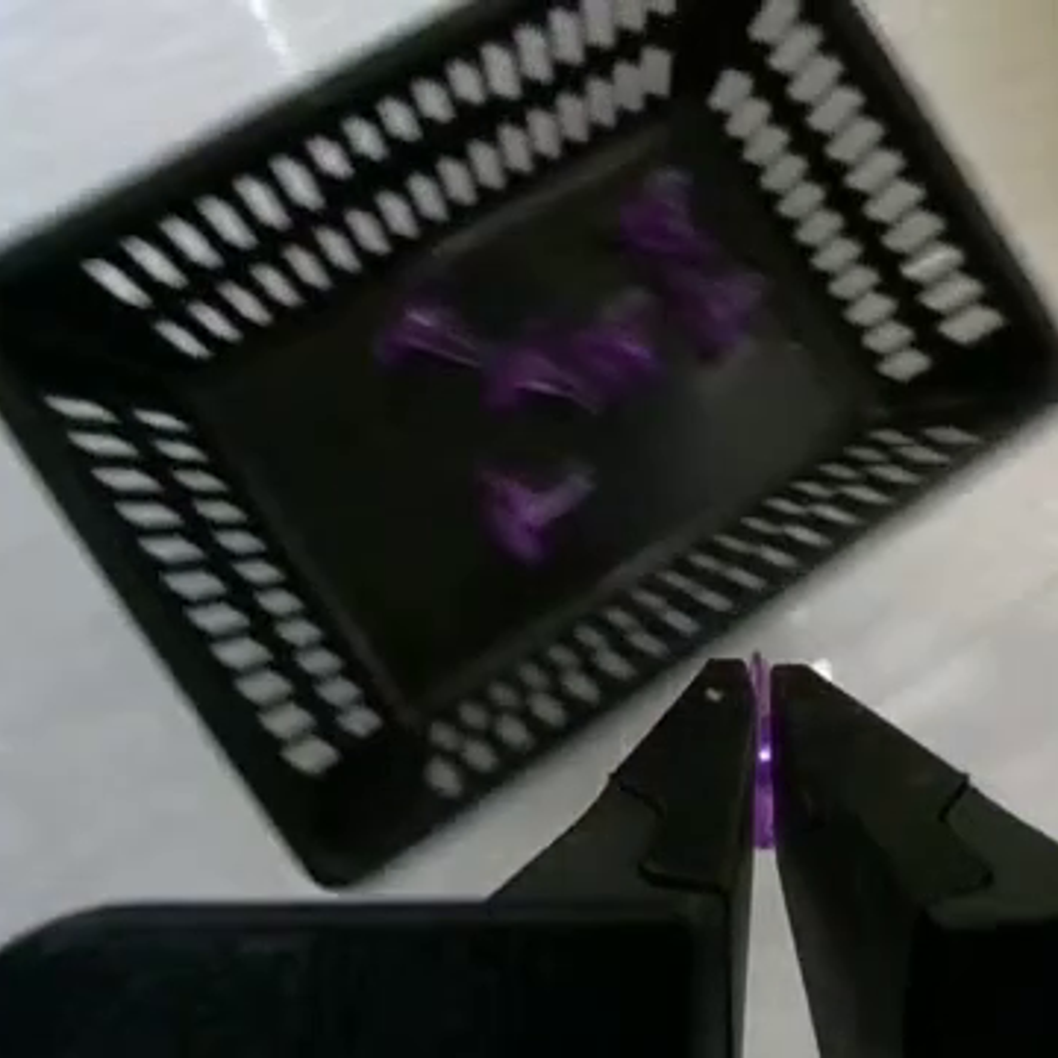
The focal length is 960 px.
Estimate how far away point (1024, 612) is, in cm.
22.3
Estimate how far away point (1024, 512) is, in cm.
22.5
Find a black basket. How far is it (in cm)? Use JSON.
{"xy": [389, 659], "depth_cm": 19.7}
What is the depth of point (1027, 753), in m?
0.221
